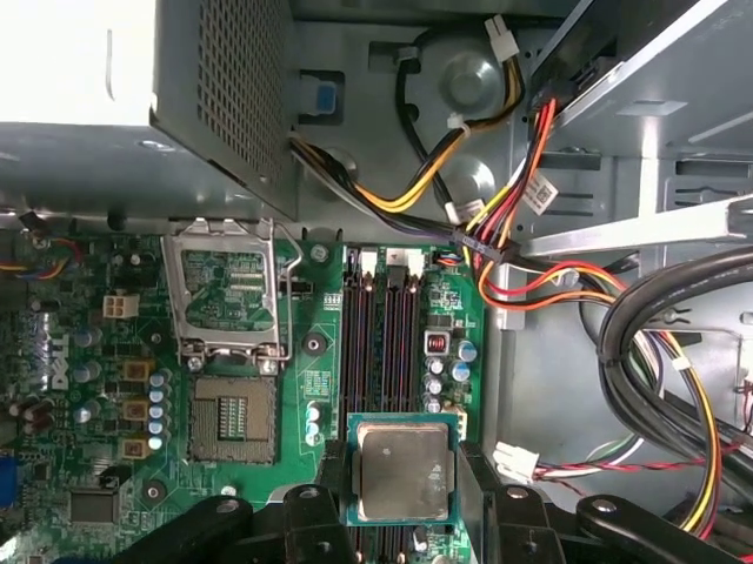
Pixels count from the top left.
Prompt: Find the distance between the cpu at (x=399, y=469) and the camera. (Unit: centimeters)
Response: 15.5 centimeters.

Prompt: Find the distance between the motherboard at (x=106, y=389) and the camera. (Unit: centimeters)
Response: 21.9 centimeters.

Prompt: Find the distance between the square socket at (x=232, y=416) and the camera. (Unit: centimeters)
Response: 22.0 centimeters.

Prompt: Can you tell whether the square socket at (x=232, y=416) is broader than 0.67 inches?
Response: Yep.

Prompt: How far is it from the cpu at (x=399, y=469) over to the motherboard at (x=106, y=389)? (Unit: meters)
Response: 0.150 meters.

